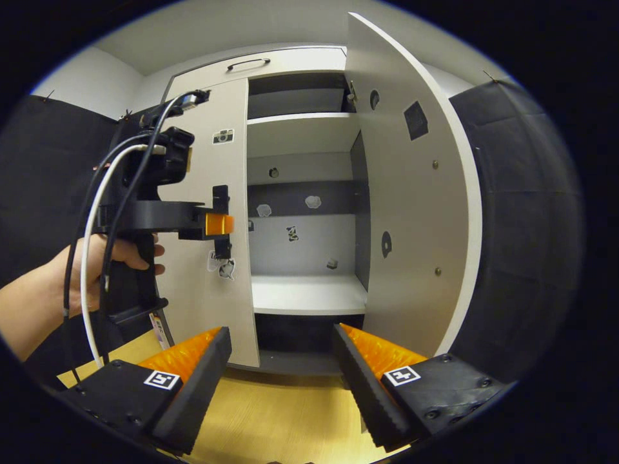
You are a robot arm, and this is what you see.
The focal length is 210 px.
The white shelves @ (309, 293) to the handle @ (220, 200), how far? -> Around 32 cm.
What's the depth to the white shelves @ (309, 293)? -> Around 48 cm.
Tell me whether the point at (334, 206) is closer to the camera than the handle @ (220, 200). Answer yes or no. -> No.
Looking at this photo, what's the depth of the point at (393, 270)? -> Around 26 cm.
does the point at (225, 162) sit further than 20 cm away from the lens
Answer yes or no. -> Yes.
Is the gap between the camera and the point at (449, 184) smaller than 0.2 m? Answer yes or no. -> Yes.
